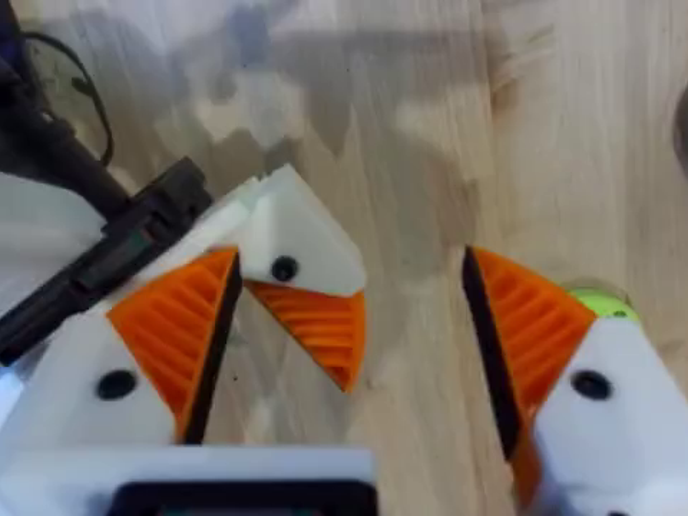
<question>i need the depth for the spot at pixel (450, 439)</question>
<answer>Around 0.45 m</answer>
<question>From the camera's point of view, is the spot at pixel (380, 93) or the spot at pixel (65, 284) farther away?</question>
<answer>The spot at pixel (380, 93)</answer>
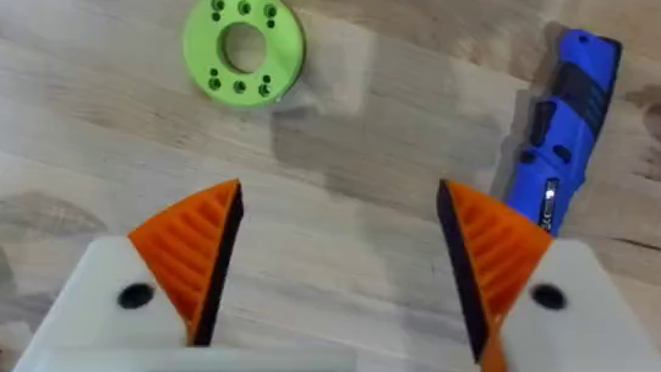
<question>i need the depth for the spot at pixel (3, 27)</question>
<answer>Around 0.35 m</answer>
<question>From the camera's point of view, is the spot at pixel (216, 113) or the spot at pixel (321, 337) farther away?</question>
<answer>The spot at pixel (321, 337)</answer>
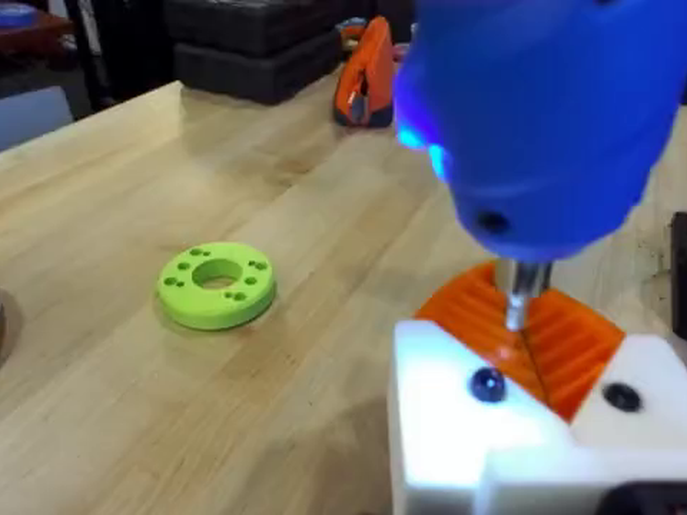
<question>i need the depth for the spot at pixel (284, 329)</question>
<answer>Around 0.39 m</answer>
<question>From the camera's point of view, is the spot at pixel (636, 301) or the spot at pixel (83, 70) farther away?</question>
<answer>The spot at pixel (83, 70)</answer>
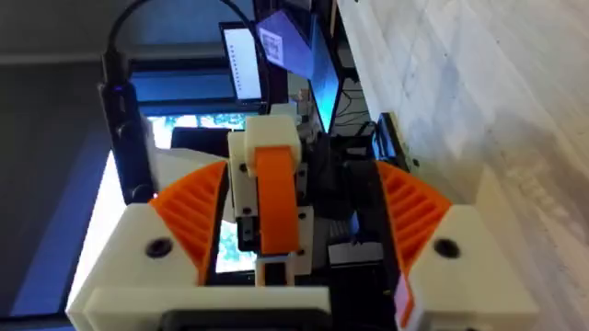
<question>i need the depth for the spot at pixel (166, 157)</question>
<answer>Around 0.31 m</answer>
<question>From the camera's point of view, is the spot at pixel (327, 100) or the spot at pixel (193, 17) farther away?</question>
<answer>The spot at pixel (193, 17)</answer>
